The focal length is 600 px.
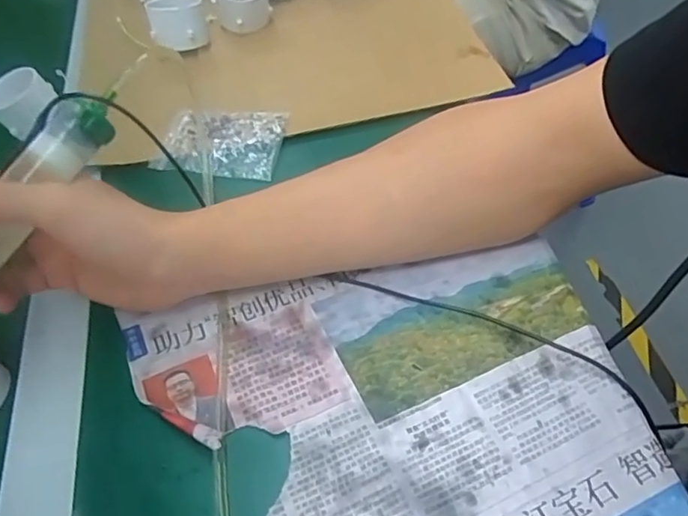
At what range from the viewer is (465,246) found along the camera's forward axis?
0.381 m

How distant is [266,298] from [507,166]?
17.1 centimetres

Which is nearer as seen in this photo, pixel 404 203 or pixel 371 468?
pixel 371 468

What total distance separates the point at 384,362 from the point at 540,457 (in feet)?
0.329

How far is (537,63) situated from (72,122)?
876 millimetres

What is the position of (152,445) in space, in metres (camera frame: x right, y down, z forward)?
(-0.104, 0.102, 0.323)

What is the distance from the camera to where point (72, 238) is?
12.62 inches

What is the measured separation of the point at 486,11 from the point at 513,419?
80.5 cm

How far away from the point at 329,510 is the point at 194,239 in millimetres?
167

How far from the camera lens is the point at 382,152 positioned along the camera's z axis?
375mm

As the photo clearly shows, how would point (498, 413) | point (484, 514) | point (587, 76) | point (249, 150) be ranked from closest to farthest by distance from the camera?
point (484, 514) < point (498, 413) < point (587, 76) < point (249, 150)

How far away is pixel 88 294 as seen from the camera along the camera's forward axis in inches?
14.73

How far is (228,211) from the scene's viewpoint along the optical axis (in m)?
0.360

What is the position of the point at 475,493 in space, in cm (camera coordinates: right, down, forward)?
(6.6, 11.8, 28.8)

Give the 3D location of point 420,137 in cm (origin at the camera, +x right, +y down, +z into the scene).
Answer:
(4.8, -7.4, 37.2)

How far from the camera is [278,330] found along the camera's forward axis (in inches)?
14.39

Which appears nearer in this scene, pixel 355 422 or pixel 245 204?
pixel 355 422

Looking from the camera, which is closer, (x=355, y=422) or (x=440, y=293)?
(x=355, y=422)

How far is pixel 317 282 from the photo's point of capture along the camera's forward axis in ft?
1.268

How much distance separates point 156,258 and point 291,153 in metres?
0.173

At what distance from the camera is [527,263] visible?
38.4 cm

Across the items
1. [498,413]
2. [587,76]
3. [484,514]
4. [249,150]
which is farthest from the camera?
[249,150]

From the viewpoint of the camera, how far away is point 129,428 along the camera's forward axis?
33.1 cm
